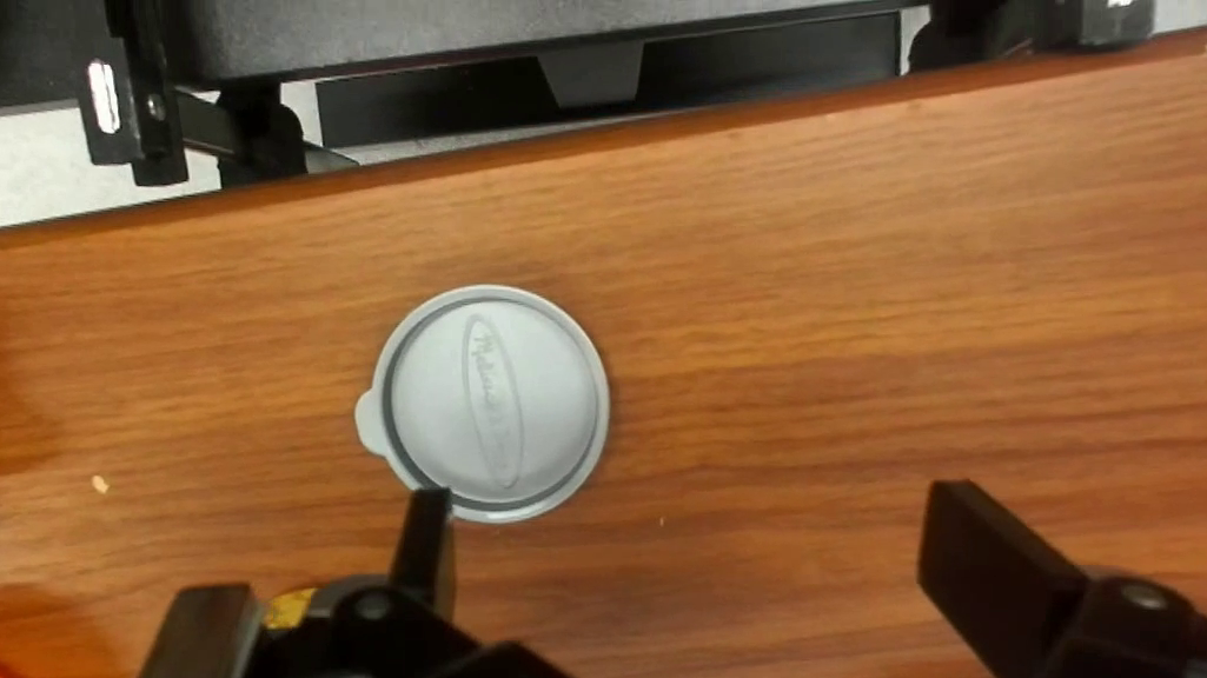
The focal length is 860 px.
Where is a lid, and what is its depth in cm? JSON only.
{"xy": [482, 413], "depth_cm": 23.6}
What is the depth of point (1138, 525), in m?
0.223
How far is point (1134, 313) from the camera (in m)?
0.213
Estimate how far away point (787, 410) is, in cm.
22.9
